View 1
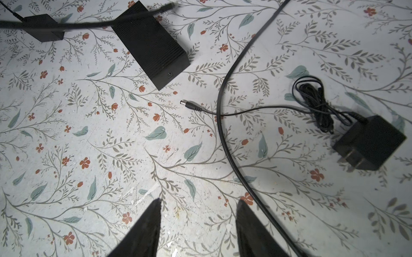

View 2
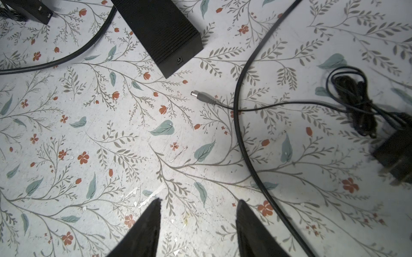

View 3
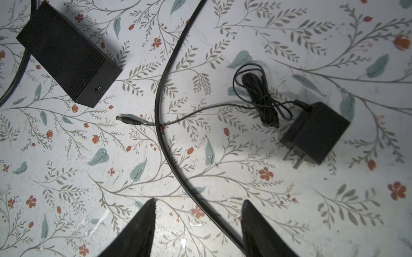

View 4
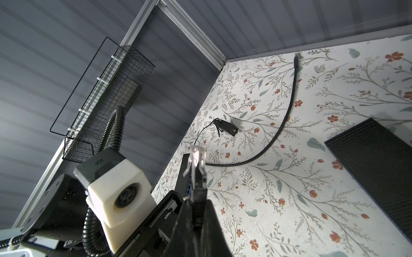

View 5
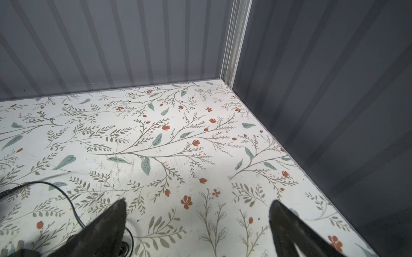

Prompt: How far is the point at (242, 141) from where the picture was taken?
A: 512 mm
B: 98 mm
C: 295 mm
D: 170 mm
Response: C

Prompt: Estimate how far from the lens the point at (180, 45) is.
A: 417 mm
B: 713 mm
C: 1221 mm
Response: A

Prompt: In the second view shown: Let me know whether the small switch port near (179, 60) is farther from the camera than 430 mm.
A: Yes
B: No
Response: B

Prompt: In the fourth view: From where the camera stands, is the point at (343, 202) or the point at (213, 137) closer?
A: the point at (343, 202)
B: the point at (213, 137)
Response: A

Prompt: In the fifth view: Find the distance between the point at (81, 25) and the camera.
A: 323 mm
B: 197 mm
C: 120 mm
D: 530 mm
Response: A

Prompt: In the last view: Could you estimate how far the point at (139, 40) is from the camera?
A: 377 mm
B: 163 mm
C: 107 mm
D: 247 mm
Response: A

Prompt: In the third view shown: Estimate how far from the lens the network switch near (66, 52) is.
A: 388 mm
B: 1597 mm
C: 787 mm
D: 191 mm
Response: D

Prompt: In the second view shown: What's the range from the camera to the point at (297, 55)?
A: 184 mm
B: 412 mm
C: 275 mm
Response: A

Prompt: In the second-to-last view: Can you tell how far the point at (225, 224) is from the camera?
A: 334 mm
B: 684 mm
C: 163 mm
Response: A

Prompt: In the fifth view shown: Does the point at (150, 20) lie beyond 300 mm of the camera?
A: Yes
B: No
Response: A

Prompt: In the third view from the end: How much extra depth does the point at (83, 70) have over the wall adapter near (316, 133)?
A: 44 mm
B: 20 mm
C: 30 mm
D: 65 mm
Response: A

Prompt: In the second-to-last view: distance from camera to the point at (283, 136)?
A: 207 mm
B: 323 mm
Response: B

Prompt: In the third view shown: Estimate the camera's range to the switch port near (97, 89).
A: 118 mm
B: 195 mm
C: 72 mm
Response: B

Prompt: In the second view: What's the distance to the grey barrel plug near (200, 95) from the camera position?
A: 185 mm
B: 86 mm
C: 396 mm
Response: A

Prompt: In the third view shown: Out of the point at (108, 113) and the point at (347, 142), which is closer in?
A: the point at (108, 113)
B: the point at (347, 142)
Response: B

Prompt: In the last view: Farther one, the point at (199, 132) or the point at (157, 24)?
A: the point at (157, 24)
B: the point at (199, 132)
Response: A

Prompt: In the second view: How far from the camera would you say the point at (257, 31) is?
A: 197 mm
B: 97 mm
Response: A

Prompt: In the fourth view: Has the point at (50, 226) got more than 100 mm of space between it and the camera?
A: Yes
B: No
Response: A

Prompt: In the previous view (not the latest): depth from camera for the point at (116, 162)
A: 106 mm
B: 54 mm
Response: A

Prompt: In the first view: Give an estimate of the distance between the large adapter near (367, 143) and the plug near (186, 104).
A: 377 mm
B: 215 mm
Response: B

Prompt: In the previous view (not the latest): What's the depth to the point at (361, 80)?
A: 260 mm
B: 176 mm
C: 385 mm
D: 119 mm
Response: A

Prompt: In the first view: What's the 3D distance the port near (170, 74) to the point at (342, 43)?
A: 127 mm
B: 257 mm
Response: B

